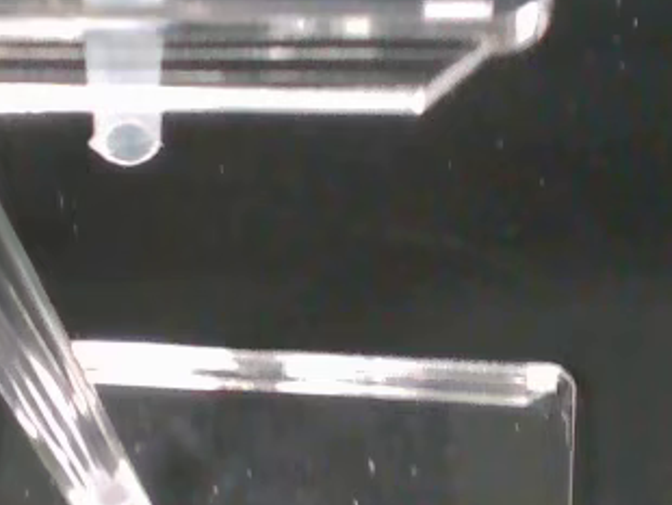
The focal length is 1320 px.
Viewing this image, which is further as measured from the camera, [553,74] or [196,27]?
[553,74]

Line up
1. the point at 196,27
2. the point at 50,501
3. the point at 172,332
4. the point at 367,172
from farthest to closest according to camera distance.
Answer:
the point at 367,172 > the point at 172,332 > the point at 50,501 > the point at 196,27

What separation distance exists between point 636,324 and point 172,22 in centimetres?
21.7

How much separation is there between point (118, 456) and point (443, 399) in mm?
80

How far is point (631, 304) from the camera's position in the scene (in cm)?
32.2

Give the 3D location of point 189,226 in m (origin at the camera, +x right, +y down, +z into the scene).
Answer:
(-0.040, -0.007, 0.356)

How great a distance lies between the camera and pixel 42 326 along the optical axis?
9.13 inches

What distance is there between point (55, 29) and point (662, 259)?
0.754 feet

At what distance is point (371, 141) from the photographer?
14.46 inches

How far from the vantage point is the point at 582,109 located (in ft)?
1.195

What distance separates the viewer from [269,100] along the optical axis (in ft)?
0.406

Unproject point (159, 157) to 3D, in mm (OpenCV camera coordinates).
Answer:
(-50, -27, 375)

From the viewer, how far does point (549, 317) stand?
12.71 inches

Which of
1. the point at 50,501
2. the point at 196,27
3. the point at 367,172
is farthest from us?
the point at 367,172

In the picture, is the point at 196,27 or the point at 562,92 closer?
the point at 196,27

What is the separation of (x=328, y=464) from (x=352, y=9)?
0.639 ft

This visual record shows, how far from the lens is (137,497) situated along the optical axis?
0.286 m

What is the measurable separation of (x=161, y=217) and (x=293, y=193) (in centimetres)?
3.7

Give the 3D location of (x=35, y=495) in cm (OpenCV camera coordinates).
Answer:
(-7.1, 5.7, 30.8)

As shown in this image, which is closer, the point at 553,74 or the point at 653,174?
the point at 653,174

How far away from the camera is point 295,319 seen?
332 millimetres

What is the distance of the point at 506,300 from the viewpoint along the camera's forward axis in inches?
12.89

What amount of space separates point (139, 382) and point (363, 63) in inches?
8.46
